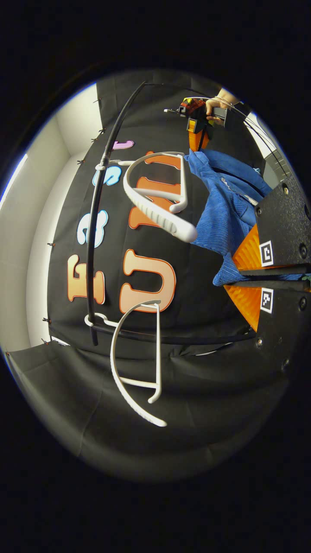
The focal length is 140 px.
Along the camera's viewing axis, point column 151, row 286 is 66.6 cm out.
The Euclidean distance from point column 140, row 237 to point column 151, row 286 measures 24.7 cm.
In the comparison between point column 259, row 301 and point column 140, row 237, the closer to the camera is point column 259, row 301.
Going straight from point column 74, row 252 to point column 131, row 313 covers 50.7 cm.
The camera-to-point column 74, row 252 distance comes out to 65.1 cm.
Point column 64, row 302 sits 63.0 cm from the camera.
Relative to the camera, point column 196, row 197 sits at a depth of 66.6 cm.
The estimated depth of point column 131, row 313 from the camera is 67.5 cm.
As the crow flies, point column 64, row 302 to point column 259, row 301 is 91.1 cm.
